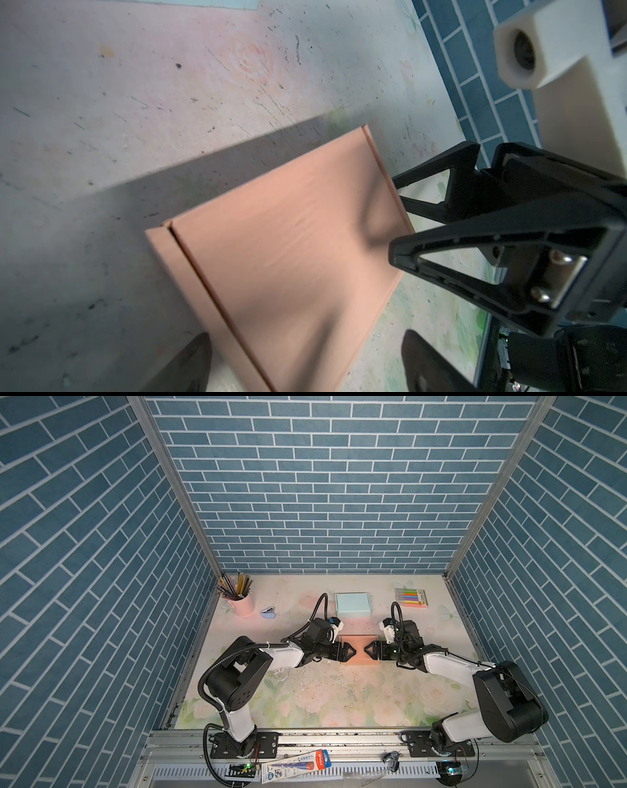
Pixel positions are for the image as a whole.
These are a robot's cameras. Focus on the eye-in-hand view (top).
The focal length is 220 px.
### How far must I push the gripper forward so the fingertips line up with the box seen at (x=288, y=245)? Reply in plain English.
Along the gripper's pointing direction, the box seen at (x=288, y=245) lies ahead of the fingertips by 1.2 inches.

